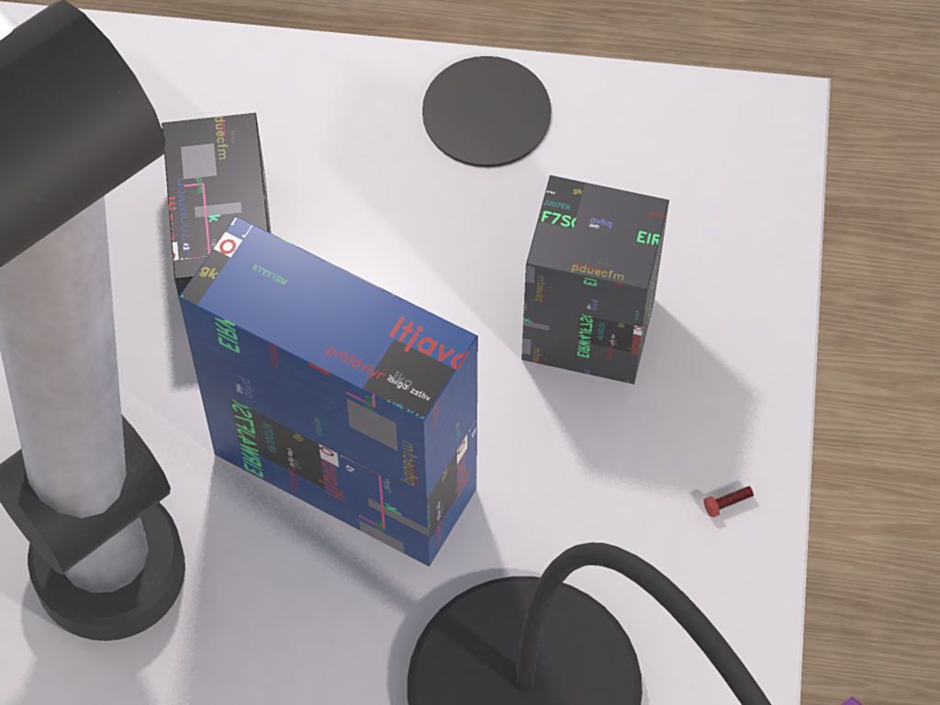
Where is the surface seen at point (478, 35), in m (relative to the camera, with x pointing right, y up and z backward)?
(0.010, 0.351, -2.582)

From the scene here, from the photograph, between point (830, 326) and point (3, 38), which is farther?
point (830, 326)

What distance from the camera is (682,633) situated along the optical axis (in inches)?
57.89

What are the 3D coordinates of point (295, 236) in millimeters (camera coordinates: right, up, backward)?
(-120, 80, -1603)

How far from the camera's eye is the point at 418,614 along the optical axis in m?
1.476

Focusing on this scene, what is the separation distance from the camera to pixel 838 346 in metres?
2.404

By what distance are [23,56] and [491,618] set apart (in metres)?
0.662

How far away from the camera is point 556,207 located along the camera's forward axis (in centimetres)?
146.2

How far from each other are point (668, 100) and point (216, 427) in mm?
415

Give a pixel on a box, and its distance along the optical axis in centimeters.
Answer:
[592, 278], 143.9 centimeters

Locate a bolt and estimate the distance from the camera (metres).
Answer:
[726,500], 1.502 metres

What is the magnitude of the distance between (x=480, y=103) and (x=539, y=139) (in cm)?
5.1

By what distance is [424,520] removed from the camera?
1427 millimetres

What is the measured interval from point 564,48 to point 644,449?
1118mm

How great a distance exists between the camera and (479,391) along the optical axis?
1.549m

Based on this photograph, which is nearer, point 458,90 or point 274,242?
point 274,242

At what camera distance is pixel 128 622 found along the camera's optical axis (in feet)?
4.741

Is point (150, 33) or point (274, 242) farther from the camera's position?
point (150, 33)

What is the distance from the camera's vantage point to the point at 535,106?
5.403 feet
